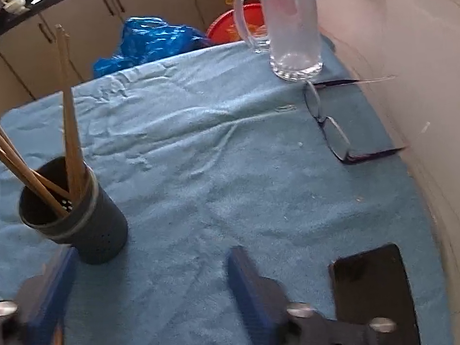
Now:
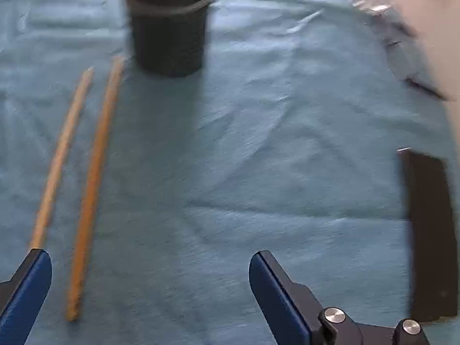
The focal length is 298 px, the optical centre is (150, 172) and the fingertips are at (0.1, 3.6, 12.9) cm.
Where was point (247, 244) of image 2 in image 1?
out of view
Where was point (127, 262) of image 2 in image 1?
out of view
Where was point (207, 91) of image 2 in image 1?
[131, 269]
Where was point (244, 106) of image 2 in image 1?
[162, 276]
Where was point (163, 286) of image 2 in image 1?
out of view
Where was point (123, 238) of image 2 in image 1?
out of view
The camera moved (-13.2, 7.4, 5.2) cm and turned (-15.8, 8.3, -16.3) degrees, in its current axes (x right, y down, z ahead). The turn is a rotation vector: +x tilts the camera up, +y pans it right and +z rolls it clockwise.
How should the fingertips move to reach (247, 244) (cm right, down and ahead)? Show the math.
In image 1: out of view, so can't triangulate
Estimated depth ≈ 19.6 cm
Right of the camera ≈ 6.8 cm
Down from the camera ≈ 5.0 cm
From the fingertips = (right, down, depth) - fingertips = (6.8, 5.0, 19.6) - (0.1, 3.6, 12.9) = (6.7, 1.4, 6.7) cm
Is that point where the fingertips would close? no
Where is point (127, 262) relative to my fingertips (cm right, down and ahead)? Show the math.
In image 1: out of view, so can't triangulate
Estimated depth ≈ 19.7 cm
Right of the camera ≈ -1.5 cm
Down from the camera ≈ 6.2 cm
From the fingertips = (right, down, depth) - fingertips = (-1.5, 6.2, 19.7) - (0.1, 3.6, 12.9) = (-1.6, 2.6, 6.8) cm
Is that point where the fingertips would close? no
